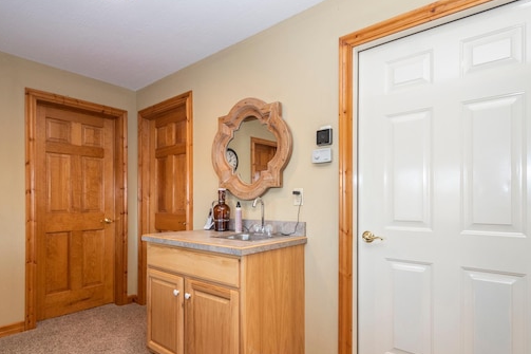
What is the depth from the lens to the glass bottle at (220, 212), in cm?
243.2
